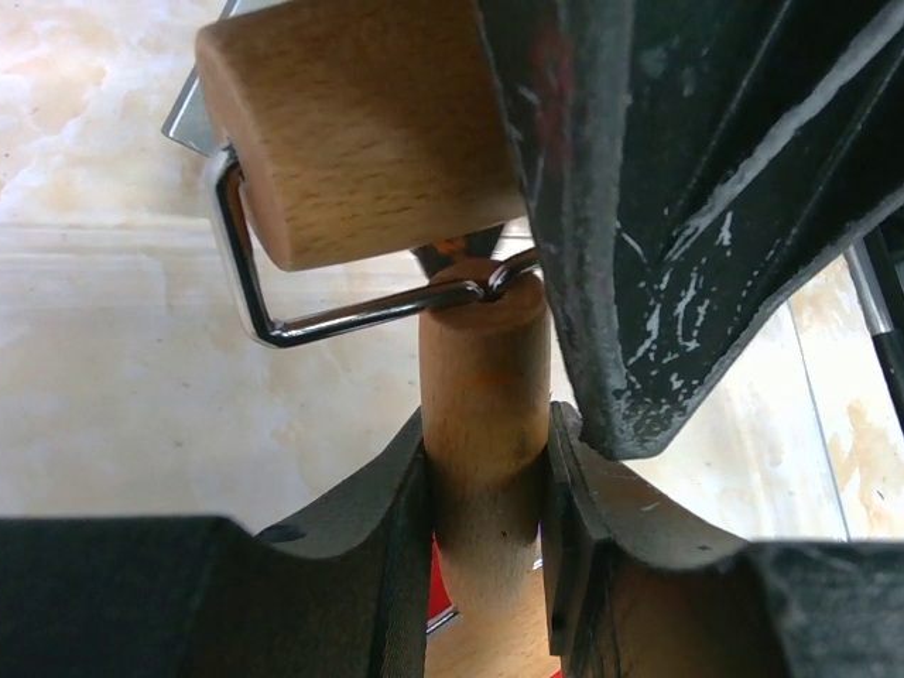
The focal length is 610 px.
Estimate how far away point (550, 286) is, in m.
0.064
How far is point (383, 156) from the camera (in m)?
0.068
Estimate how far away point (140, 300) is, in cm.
20.6
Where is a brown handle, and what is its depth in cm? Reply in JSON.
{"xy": [485, 339], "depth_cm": 9.8}
